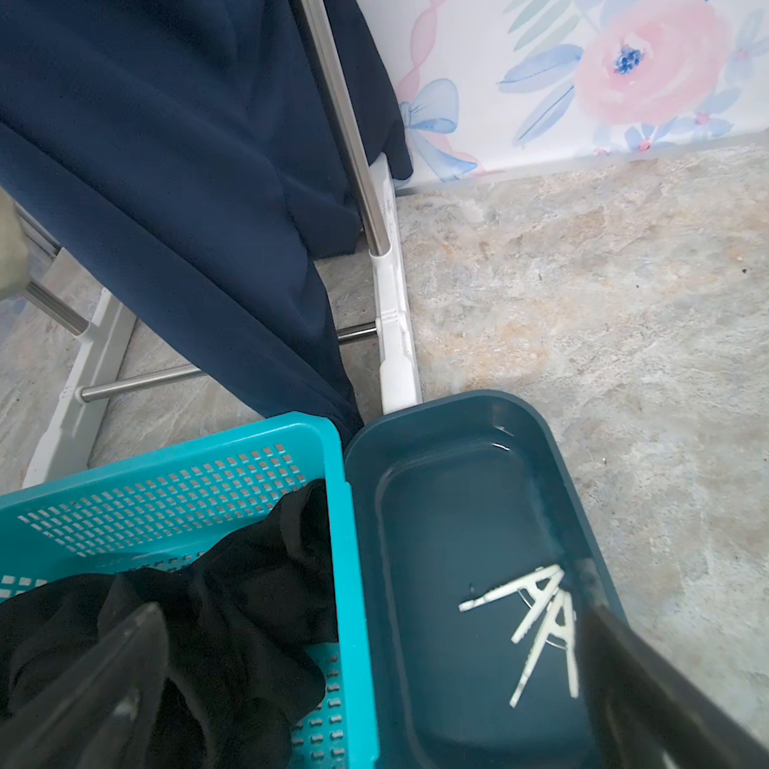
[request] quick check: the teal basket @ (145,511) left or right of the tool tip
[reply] left
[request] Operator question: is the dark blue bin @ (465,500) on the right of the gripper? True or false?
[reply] true
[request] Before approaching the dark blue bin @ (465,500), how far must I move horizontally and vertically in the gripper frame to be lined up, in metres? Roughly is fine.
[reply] right by 0.07 meters, then down by 0.16 meters
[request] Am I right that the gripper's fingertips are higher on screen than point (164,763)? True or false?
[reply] true
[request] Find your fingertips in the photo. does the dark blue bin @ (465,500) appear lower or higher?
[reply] higher
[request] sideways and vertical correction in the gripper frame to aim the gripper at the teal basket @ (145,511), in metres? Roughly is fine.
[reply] left by 0.21 meters, then down by 0.18 meters
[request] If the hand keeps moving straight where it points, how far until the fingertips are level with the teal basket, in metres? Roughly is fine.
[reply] around 0.23 meters
